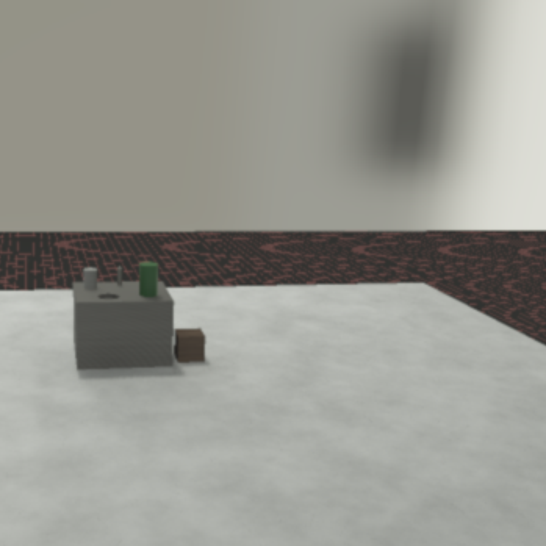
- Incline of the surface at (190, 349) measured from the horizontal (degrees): 90
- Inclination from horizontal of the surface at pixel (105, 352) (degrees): 90
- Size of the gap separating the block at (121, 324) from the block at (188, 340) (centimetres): 0.8
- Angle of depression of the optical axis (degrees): 13
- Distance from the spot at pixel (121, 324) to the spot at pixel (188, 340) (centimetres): 8.5
